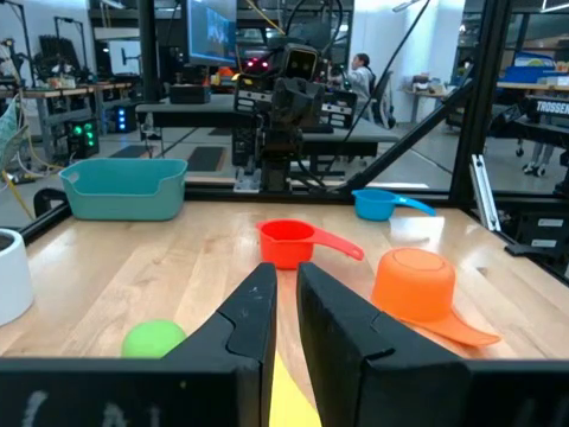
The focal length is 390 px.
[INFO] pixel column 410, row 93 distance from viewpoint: 452 centimetres
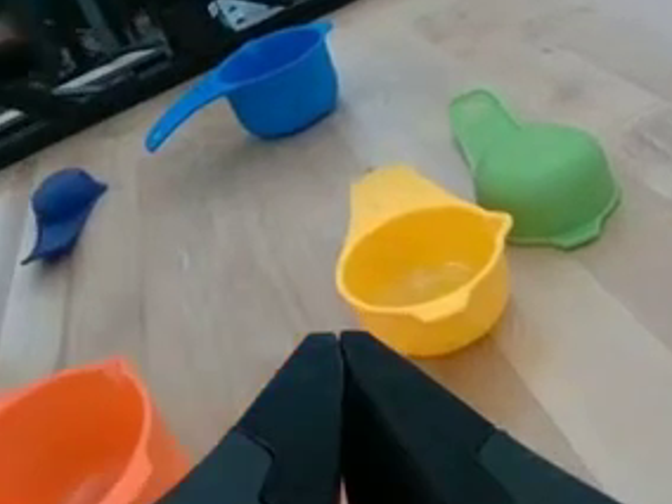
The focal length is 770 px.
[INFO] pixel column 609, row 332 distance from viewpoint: 28 centimetres
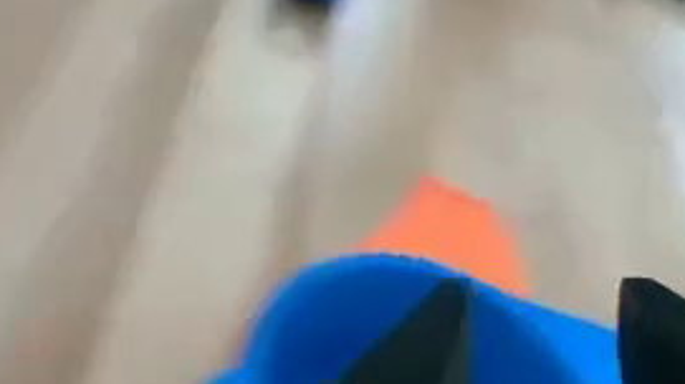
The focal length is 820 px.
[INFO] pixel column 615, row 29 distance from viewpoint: 51 centimetres
